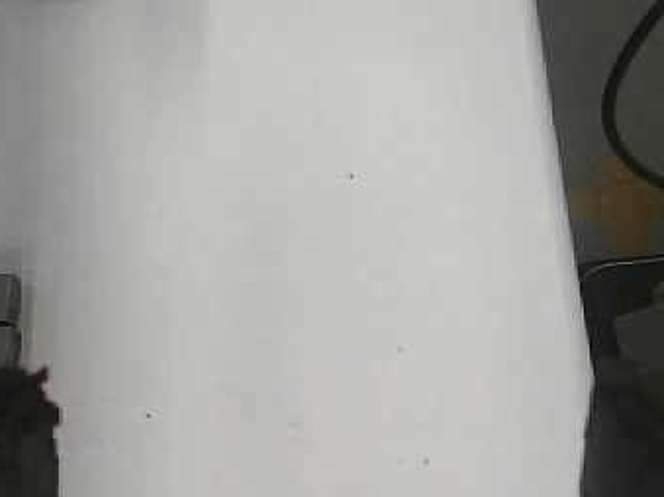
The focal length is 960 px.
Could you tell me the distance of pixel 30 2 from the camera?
40.9 cm

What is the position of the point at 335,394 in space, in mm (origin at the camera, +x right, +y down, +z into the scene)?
(1, 54, 359)

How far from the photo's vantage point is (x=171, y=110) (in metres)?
0.39

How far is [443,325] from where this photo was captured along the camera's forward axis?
1.197ft

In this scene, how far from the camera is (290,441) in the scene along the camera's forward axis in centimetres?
35.4

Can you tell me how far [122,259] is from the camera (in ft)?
1.23

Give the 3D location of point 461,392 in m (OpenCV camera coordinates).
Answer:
(0.047, 0.053, 0.358)

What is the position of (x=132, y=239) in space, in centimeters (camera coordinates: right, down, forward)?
(-7.9, -0.4, 37.8)

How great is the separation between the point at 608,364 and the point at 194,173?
29.1cm

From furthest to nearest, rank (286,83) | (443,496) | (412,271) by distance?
(286,83), (412,271), (443,496)

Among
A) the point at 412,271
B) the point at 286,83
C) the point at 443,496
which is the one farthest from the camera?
the point at 286,83

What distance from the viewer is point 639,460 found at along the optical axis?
101 millimetres

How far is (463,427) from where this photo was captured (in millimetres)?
354

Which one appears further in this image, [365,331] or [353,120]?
[353,120]

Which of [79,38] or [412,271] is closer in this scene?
[412,271]

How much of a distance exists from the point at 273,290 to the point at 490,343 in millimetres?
84

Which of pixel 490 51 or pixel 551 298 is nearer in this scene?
pixel 551 298

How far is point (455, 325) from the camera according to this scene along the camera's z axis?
1.196 ft

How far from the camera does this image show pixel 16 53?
15.84 inches

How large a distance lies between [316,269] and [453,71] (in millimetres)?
101

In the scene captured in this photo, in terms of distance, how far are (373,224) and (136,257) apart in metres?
0.09

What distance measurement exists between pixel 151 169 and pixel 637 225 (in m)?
0.89

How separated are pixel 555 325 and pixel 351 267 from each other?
0.08 metres
